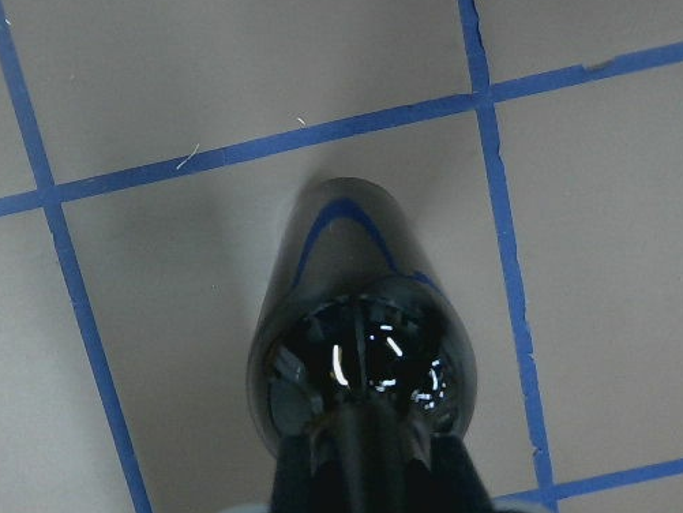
What distance is the spot at pixel x=468, y=393 from the camera at (centimetres)?
Answer: 19 centimeters.
Give me the depth of the spot at pixel x=367, y=72. Use centimetres.
Answer: 33 centimeters.
Can you tell me which is farther away, the spot at pixel x=386, y=420 or the spot at pixel x=261, y=210?
Answer: The spot at pixel x=261, y=210.
